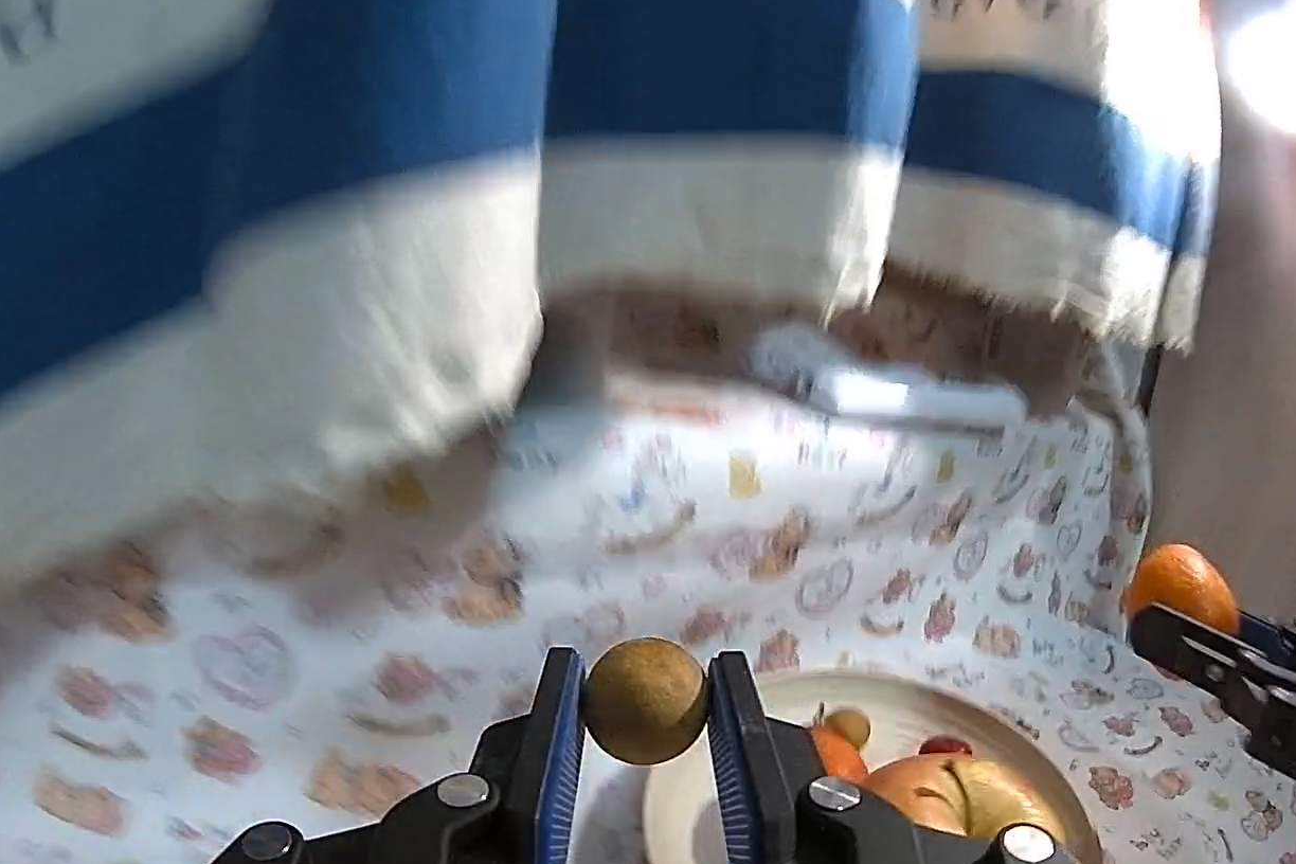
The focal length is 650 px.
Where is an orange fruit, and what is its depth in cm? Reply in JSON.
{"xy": [1173, 575], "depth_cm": 16.5}
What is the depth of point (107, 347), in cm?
11.5
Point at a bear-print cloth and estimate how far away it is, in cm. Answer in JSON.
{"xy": [362, 689], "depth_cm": 21.9}
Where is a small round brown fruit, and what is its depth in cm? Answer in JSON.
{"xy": [644, 699], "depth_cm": 10.6}
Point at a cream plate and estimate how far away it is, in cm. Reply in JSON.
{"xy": [680, 809], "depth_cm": 23.2}
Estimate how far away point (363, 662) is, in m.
0.215
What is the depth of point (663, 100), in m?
0.165
